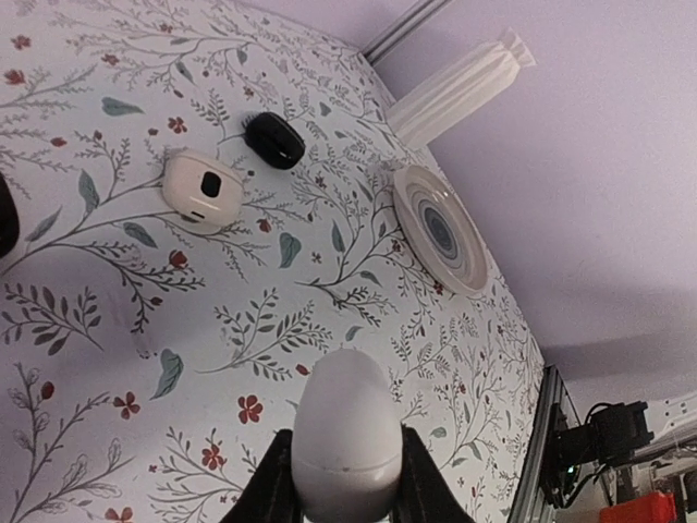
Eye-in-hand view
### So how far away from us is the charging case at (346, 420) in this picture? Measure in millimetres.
70 millimetres

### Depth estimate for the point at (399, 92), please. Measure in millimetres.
690 millimetres

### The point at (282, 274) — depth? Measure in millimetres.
254 millimetres

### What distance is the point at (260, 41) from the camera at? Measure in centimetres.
38.9 centimetres

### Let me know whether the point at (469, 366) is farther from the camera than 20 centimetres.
yep

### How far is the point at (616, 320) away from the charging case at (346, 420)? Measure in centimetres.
70.5 centimetres

